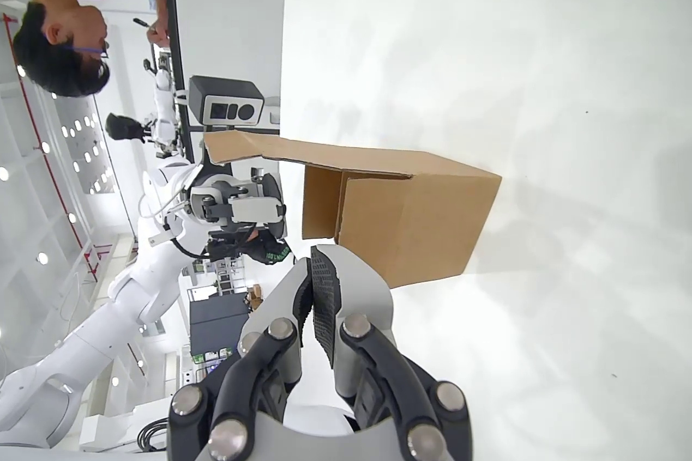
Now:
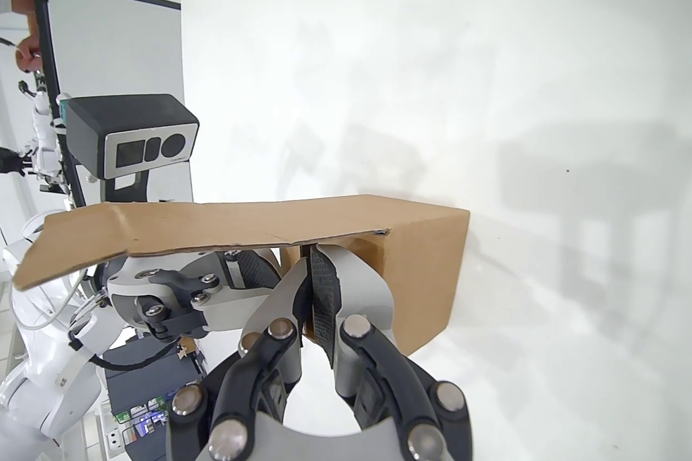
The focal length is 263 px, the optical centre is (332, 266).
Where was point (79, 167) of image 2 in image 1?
[193, 132]
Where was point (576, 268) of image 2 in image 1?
[588, 209]
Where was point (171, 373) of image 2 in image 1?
[240, 330]
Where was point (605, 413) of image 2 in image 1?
[605, 349]
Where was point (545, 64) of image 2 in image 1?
[572, 28]
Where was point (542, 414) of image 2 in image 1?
[548, 351]
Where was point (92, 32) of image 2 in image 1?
[210, 18]
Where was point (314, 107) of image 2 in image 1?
[385, 78]
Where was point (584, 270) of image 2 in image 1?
[595, 210]
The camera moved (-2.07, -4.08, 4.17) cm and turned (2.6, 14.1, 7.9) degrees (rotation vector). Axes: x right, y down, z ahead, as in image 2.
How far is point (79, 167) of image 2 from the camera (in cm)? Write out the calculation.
In image 1: (193, 132)
Lens distortion: too large to triangulate
Depth by eye ~ 58.4 cm
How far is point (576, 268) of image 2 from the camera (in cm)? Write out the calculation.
In image 1: (588, 209)
Lens distortion: too large to triangulate
Depth by eye ~ 11.7 cm
